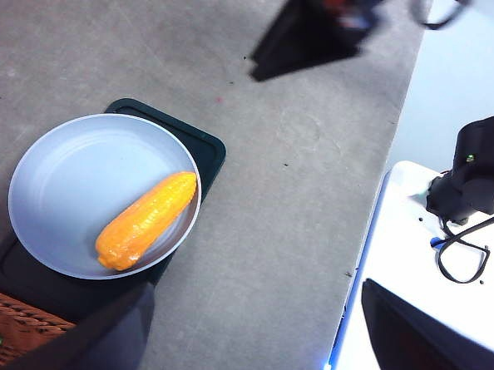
Operator: How far is it, along the gripper's heading, from the fingertips to the basket located at (x=24, y=326) (m)? Reply in plain English.
Robot: Still 0.170 m.
Operator: What lateral offset do the fingertips have to make up to be aligned with the basket located at (x=24, y=326) (m)? Reply in plain English.
Robot: Roughly 0.209 m to the left.
Operator: To point directly at the basket located at (x=24, y=326), which way does the arm need to shift in the wrist camera view, upward or downward? Reply in plain English.
Robot: Down in the wrist-cam view.
